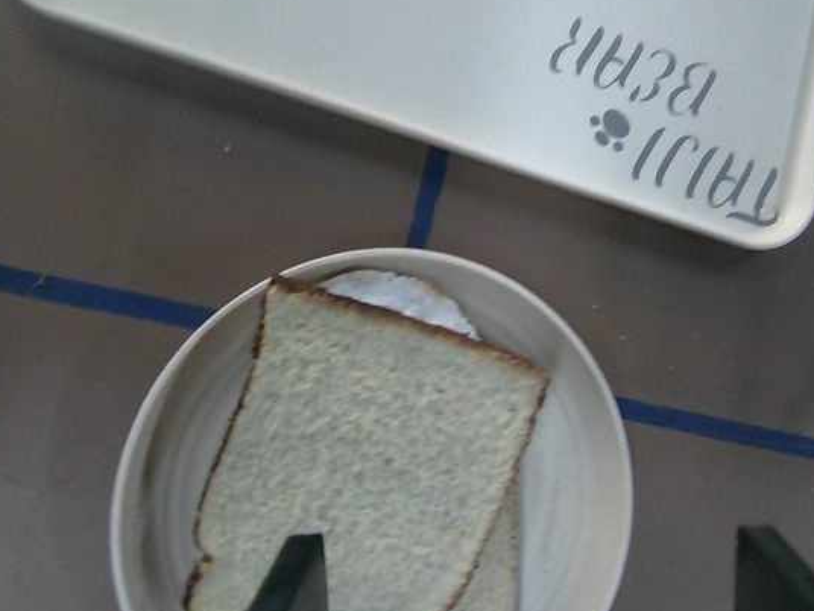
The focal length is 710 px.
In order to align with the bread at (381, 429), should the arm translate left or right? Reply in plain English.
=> The side of the gripper that the bread at (381, 429) is on is the left.
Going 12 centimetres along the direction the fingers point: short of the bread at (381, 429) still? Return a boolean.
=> false
